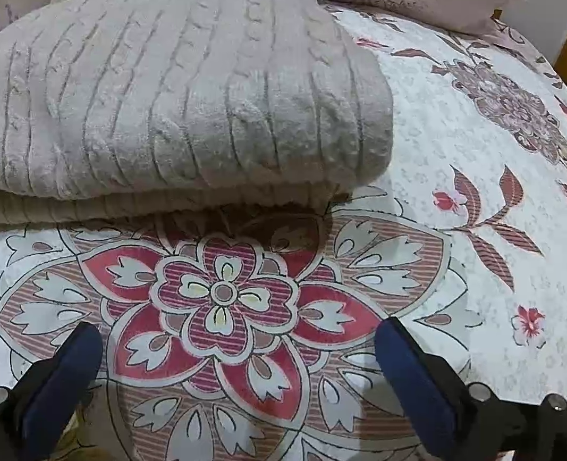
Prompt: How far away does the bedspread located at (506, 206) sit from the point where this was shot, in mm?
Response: 163 mm, roughly.

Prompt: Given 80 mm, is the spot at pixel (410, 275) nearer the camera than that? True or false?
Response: False

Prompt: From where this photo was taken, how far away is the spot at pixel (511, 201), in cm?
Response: The spot at pixel (511, 201) sits about 16.6 cm away.

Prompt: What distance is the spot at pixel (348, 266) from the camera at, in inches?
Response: Close to 5.2 in.

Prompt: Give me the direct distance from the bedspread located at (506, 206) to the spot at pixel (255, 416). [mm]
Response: Around 175 mm, point to point.

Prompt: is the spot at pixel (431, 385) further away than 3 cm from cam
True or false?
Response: True

